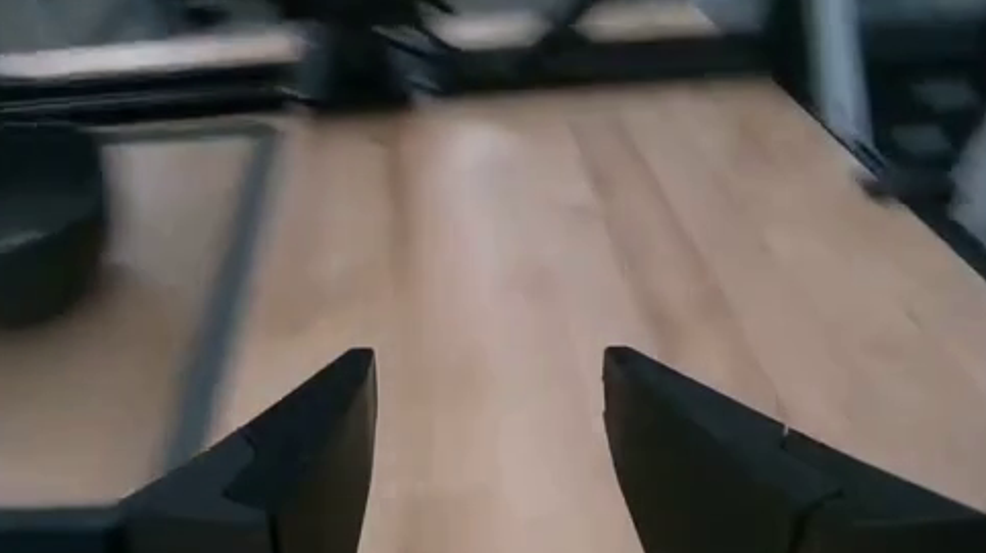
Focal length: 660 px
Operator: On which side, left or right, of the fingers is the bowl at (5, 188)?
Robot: Confirmed: left.
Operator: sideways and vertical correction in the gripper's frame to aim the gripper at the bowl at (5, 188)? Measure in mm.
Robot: You'd move 293 millimetres to the left and 43 millimetres down.
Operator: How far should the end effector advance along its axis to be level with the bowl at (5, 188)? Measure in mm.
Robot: The bowl at (5, 188) is 324 millimetres ahead.
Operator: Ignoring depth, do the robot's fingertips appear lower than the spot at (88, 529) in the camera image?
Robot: No.
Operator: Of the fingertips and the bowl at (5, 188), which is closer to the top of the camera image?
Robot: The bowl at (5, 188) is nearer the top of the camera image than the fingertips.
